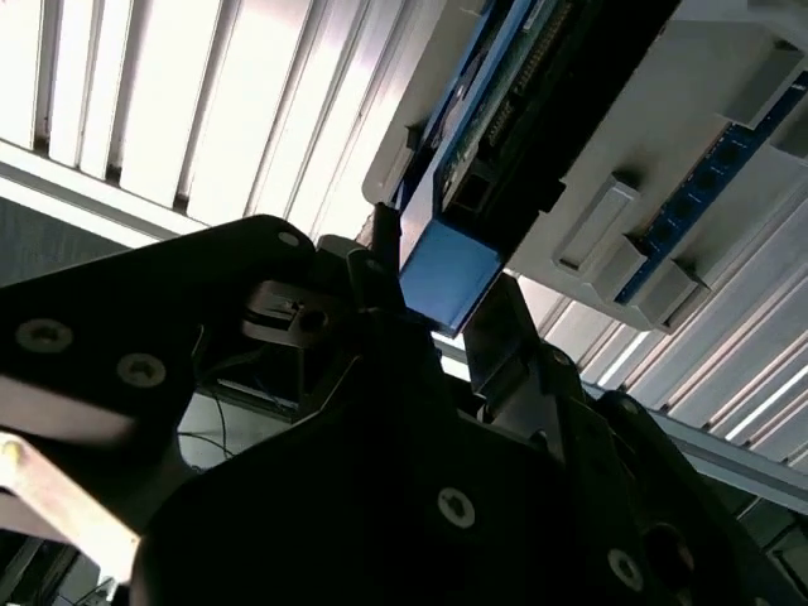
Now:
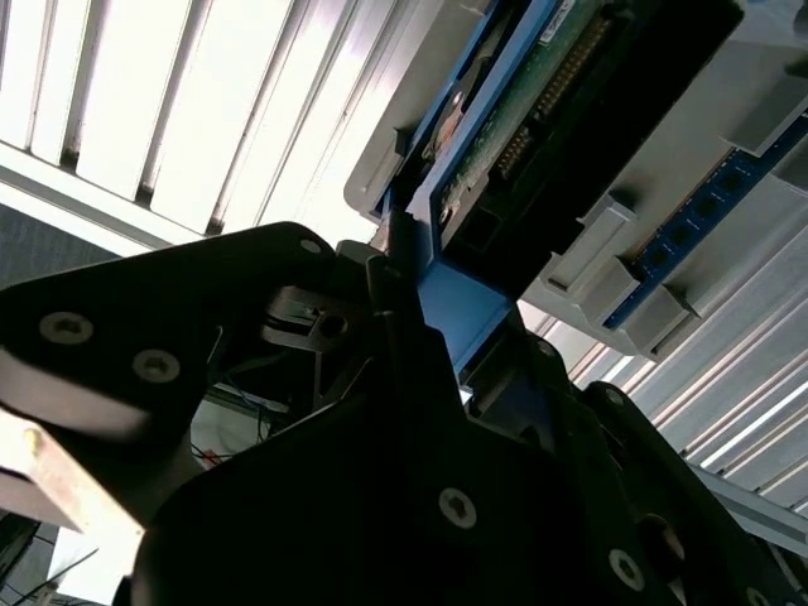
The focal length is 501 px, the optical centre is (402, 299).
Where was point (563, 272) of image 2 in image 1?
[573, 252]
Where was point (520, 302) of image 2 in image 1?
[534, 284]
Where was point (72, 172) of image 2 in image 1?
[116, 185]
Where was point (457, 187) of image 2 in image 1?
[457, 163]
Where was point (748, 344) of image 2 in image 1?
[761, 314]
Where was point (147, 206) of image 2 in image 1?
[183, 212]
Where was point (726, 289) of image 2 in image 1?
[735, 261]
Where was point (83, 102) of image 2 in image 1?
[124, 121]
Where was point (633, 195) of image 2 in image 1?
[636, 175]
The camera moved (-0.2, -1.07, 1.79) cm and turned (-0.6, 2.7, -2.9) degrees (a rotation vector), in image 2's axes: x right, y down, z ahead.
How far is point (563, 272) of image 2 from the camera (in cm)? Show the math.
In image 1: (573, 252)
Lens distortion: small
Without the rotation = (573, 252) rotated by (0.6, -2.7, 2.9) degrees = (549, 255)
Shift in y = 255 - 272 = -17 px
Pixels from centre = 255 - 299 = -44 px
Depth = (focal length * move down - pixels from centre * move ahead) / shift = (501 * (-1.07) - (-44) * 1.79) / (-17) = (-536.07 - (-78.76)) / (-17) = -457.31 / (-17) = 26.9 cm
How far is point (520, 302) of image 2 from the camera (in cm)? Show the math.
In image 1: (534, 284)
Lens distortion: small
Without the rotation = (534, 284) rotated by (0.6, -2.7, 2.9) degrees = (510, 285)
Shift in y = 285 - 302 = -17 px
Pixels from centre = 285 - 299 = -14 px
Depth = (focal length * move down - pixels from centre * move ahead) / shift = (501 * (-1.07) - (-14) * 1.79) / (-17) = (-536.07 - (-25.06)) / (-17) = -511.01 / (-17) = 30.1 cm
